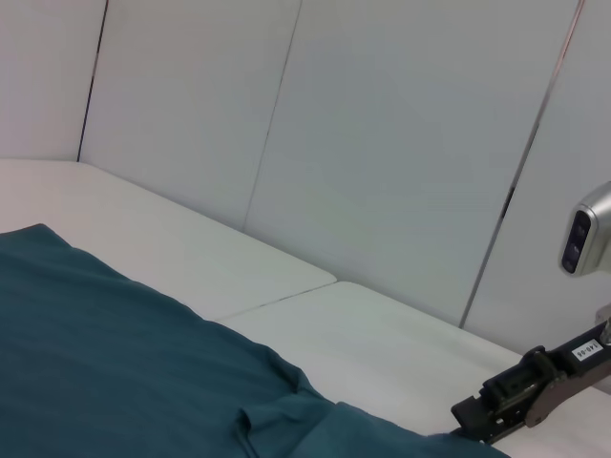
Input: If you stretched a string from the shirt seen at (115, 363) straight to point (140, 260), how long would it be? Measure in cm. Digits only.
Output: 25.8
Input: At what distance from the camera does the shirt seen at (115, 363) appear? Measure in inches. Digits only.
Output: 18.5
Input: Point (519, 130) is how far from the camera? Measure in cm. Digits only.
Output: 76.5
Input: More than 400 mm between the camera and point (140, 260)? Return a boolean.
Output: True
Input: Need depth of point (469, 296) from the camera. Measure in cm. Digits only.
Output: 81.7
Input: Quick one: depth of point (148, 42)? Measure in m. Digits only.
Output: 1.034
